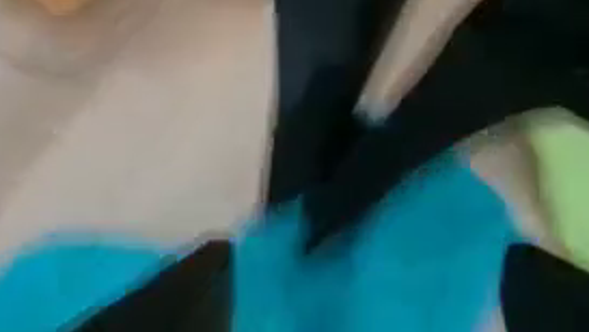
camera to the surface at (501, 57) distance pls
A. 17.5 cm B. 10.1 cm
B
Tell me the depth offset from the surface at (577, 274) to the surface at (430, 136).
A. 9.7 cm B. 4.6 cm C. 6.7 cm D. 3.2 cm
D
Which is more close to camera, the surface at (149, 151) or the surface at (393, 123)?
A. the surface at (393, 123) B. the surface at (149, 151)
A
